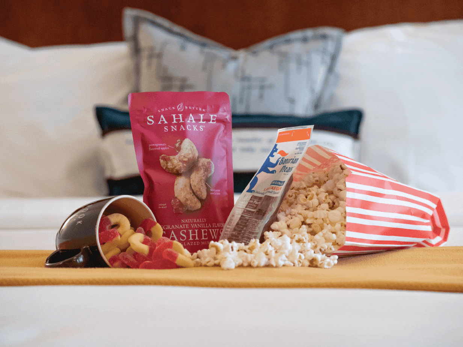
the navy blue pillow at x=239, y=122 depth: 94.7 centimetres.
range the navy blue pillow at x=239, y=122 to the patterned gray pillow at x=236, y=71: 14.4 centimetres.
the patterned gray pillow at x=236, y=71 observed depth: 103.1 centimetres.
